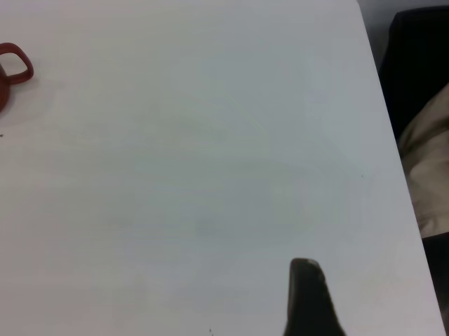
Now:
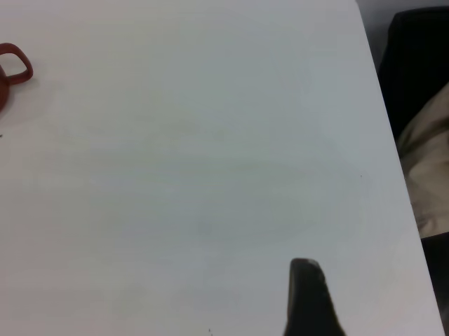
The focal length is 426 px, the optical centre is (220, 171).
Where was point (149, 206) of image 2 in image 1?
[150, 205]
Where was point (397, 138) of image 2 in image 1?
[398, 138]
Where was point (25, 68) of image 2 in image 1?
[26, 68]
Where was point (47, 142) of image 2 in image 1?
[47, 141]
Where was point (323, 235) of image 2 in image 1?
[324, 234]
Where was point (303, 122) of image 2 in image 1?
[303, 122]
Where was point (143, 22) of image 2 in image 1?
[144, 22]
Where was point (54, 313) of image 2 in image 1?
[54, 312]
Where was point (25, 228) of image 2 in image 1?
[26, 227]
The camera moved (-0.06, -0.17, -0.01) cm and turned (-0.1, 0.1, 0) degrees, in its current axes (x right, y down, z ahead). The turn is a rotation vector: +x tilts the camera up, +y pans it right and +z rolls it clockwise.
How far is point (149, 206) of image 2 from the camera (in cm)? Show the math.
In image 1: (150, 205)
Lens distortion: small
Without the rotation = (150, 205) rotated by (0.1, -0.1, 0) degrees = (149, 204)
Disparity in y = 204 - 206 = -2 px, too small to triangulate
Depth by eye ≈ 48.3 cm
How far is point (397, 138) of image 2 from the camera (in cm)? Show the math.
In image 1: (398, 138)
Lens distortion: small
Without the rotation = (398, 138) rotated by (0.1, -0.1, 0) degrees = (397, 137)
Disparity in y = 137 - 138 = -1 px, too small to triangulate
Depth by eye ≈ 83.6 cm
